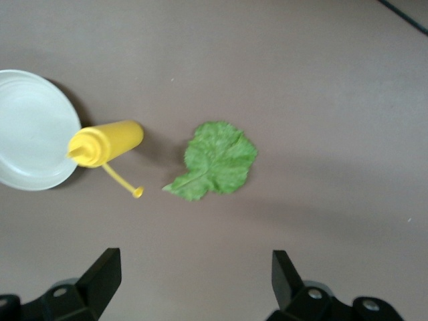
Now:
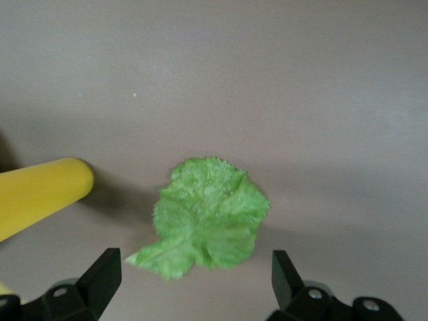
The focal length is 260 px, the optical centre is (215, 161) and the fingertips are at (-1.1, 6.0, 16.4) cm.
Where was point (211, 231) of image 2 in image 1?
[219, 168]
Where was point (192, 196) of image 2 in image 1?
[207, 146]
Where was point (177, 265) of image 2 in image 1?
[197, 191]
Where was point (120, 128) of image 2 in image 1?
[162, 101]
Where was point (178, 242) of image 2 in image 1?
[198, 176]
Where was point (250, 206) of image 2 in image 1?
[244, 152]
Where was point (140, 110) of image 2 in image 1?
[176, 89]
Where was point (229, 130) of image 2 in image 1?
[232, 104]
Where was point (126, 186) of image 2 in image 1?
[165, 140]
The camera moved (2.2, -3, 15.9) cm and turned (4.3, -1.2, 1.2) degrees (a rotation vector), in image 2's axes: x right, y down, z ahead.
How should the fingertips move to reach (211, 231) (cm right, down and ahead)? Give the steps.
In image 1: (219, 168)
Lens distortion: small
With the camera's turn undone = (219, 168) rotated by (-4.3, 1.2, -1.2) degrees = (225, 187)
Disparity in y = 187 − 231 = -44 px
Pixels from centre = 187 − 161 = 26 px
Depth = (focal length × move down − pixels from centre × move ahead) ÷ disparity = (260 × (-3) − 26 × 15.9) ÷ (-44) = (-780 − 413.4) ÷ (-44) = -1193.4 ÷ (-44) = 27.1 cm
Right of the camera = (x − centre x) × depth ÷ focal length = (211 − 215) × 27.1 ÷ 260 = -0.4 cm
Down from the camera = (y − centre y) × depth ÷ focal length = (231 − 161) × 27.1 ÷ 260 = 7.3 cm
From the fingertips = (right, down, depth) − fingertips = (-0.4, 7.3, 27.1) − (-1.1, 6.0, 16.4) = (0.7, 1.3, 10.7) cm
Between the fingers? no
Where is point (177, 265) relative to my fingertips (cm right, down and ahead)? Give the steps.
In image 1: (197, 191)
Lens distortion: small
With the camera's turn undone = (197, 191) rotated by (-4.3, 1.2, -1.2) degrees = (203, 211)
Disparity in y = 211 − 265 = -54 px
Pixels from centre = 211 − 161 = 50 px
Depth = (focal length × move down − pixels from centre × move ahead) ÷ disparity = (260 × (-3) − 50 × 15.9) ÷ (-54) = (-780 − 795) ÷ (-54) = -1575 ÷ (-54) = 29.2 cm
Right of the camera = (x − centre x) × depth ÷ focal length = (177 − 215) × 29.2 ÷ 260 = -4.3 cm
Down from the camera = (y − centre y) × depth ÷ focal length = (265 − 161) × 29.2 ÷ 260 = 11.7 cm
From the fingertips = (right, down, depth) − fingertips = (-4.3, 11.7, 29.2) − (-1.1, 6.0, 16.4) = (-3.2, 5.7, 12.8) cm
Between the fingers? no
